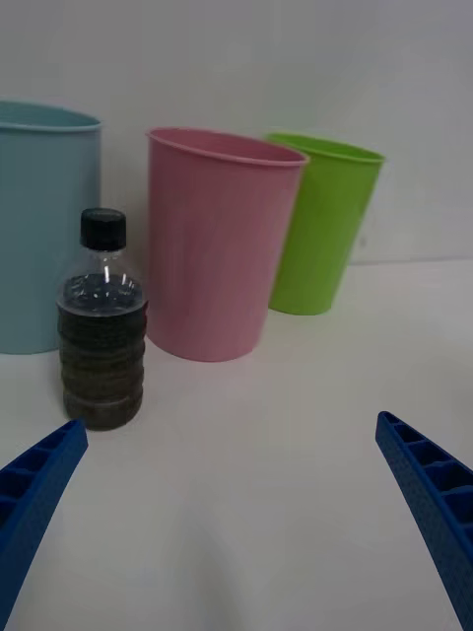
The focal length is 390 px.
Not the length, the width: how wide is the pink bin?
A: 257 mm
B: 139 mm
B
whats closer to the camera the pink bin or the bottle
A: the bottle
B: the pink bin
A
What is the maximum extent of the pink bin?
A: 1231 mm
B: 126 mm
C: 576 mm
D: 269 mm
D
